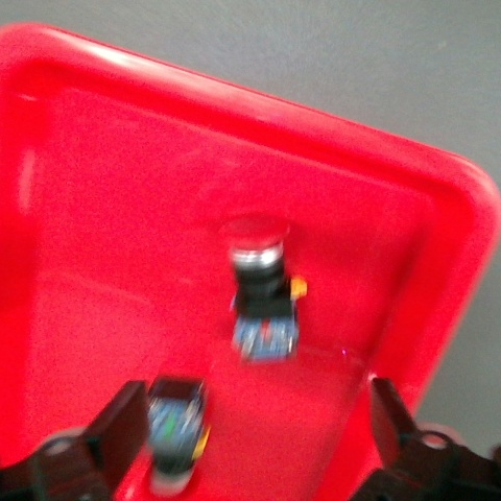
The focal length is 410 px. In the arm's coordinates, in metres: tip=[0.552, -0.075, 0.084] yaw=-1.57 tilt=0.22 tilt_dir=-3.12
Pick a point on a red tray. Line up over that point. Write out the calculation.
Red tray: pixel (108, 159)
Spot straight below the gripper: (266, 334)
Error right in the image ≈ -0.082 m
Error up in the image ≈ 0.094 m
Image right, in the arm's axes = (cos(yaw), sin(yaw)) = (cos(-1.57), sin(-1.57)) = (0.001, -1.000)
Image up, in the arm's axes = (-sin(yaw), cos(yaw)) = (1.000, 0.001)
Move = error right × image right + error up × image up = -0.082 × (0.001, -1.000) + 0.094 × (1.000, 0.001) = (0.094, 0.082) m
Goal = tip + move = (0.552, -0.075) + (0.094, 0.082) = (0.646, 0.007) m
Distance to move = √(0.094² + 0.082²) = 0.125 m
Lined up before the move (within 0.02 m)? 0.125 ≥ 0.02, so no
